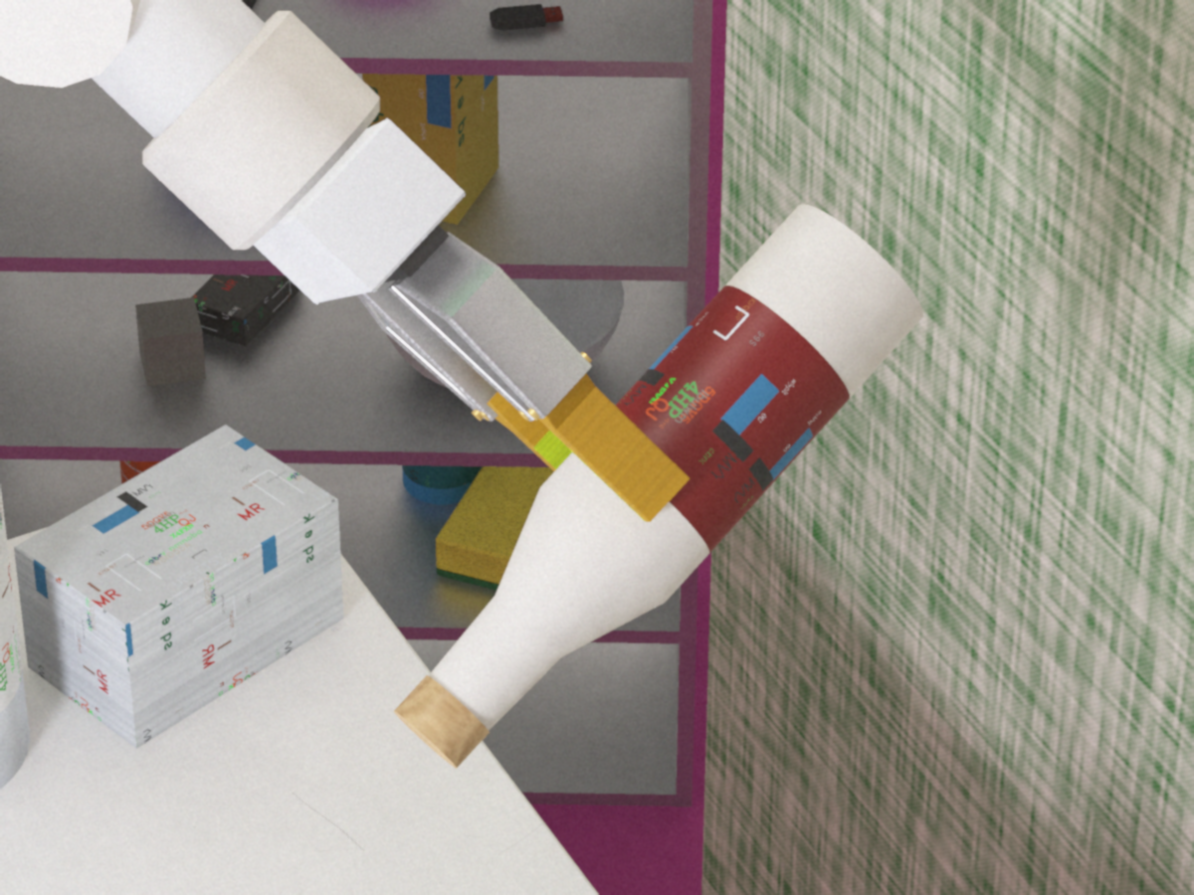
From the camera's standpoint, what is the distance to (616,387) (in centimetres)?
273.4

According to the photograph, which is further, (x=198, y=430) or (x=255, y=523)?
(x=198, y=430)

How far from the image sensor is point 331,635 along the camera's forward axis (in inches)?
68.57

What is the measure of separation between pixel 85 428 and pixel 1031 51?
4.028ft

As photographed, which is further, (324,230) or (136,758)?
(136,758)

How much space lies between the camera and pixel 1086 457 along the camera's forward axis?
5.449 feet

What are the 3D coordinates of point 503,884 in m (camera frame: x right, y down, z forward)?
(-0.039, 0.182, 1.620)

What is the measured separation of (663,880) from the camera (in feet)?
9.256

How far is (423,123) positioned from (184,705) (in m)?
0.936

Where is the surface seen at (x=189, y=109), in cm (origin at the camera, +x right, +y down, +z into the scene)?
(-13.7, -11.4, 131.1)

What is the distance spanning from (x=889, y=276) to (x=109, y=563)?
0.450 m

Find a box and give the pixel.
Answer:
[180, 584]

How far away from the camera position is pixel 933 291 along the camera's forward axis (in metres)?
1.740

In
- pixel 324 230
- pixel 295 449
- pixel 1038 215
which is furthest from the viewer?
pixel 295 449

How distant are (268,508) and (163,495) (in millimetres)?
47

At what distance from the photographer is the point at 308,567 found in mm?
1713

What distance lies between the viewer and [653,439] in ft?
4.435

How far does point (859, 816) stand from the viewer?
1983mm
